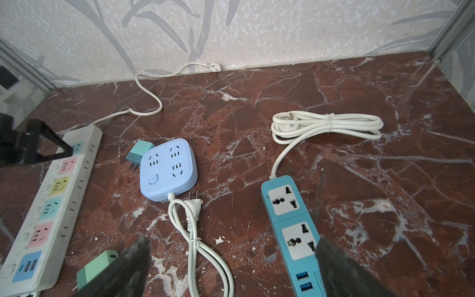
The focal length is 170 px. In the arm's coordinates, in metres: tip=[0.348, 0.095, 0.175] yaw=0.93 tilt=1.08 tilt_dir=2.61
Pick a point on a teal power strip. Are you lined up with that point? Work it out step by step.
Teal power strip: at (285, 203)
Spot straight below the gripper: (254, 261)
Error right in the picture ≈ 0.050 m
Error up in the picture ≈ 0.062 m
Picture right, in the arm's axes = (cos(yaw), sin(yaw)) = (cos(0.93), sin(0.93)) = (0.598, 0.802)
Picture up, in the arm's axes = (-sin(yaw), cos(yaw)) = (-0.802, 0.598)
Move = error right × picture right + error up × picture up = 0.050 × (0.598, 0.802) + 0.062 × (-0.802, 0.598) = (-0.020, 0.077) m
Goal = tip + move = (0.348, 0.095) + (-0.020, 0.077) = (0.328, 0.172) m
Length of the move = √((-0.020)² + 0.077²) = 0.080 m
Lined up (within 0.02 m)? 0.080 ≥ 0.02, so no
